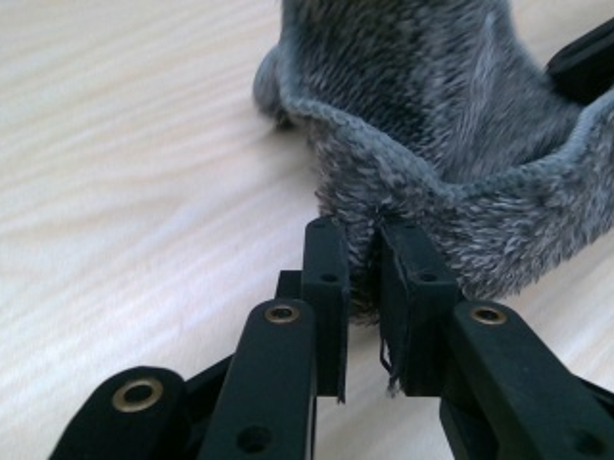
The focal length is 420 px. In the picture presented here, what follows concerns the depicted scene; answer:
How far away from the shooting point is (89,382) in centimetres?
13.1

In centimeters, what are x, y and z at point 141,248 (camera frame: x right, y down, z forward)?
(-6.2, 0.7, 15.8)

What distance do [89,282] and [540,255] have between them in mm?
154

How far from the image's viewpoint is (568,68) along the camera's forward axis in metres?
0.20

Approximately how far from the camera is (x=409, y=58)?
0.14 m

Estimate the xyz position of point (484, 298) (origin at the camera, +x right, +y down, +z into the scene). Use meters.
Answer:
(0.056, 0.022, 0.129)

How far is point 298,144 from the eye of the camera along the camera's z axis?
190mm

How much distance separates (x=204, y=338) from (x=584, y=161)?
0.425 feet

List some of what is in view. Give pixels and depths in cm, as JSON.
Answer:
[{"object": "towel", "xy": [453, 144], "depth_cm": 16.2}]

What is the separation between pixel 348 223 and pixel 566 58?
17.0 centimetres

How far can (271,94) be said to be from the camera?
183 mm

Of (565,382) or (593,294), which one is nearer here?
(565,382)

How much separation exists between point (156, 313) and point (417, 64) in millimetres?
124

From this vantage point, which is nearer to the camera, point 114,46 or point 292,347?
point 292,347

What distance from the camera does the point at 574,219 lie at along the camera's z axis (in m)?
0.13

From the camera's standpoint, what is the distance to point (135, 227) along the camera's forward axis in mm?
163

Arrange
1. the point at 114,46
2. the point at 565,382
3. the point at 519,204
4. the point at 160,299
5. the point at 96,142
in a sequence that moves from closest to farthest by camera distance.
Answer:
1. the point at 565,382
2. the point at 519,204
3. the point at 160,299
4. the point at 96,142
5. the point at 114,46

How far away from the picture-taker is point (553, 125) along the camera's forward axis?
0.20 metres
